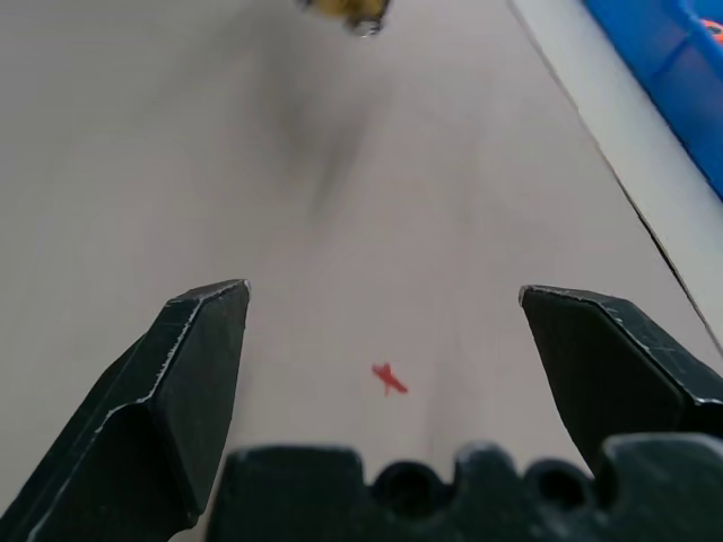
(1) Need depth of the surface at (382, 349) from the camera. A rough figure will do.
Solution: Roughly 7 in.
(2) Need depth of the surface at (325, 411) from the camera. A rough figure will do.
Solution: Roughly 6 in.
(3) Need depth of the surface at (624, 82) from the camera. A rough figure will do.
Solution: Roughly 16 in.
